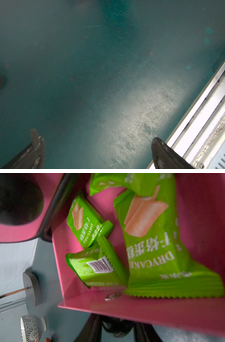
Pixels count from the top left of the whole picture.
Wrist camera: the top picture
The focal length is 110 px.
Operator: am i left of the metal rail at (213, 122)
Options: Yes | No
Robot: Yes
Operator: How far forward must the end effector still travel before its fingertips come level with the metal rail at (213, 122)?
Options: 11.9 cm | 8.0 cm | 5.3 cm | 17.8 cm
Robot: 11.9 cm
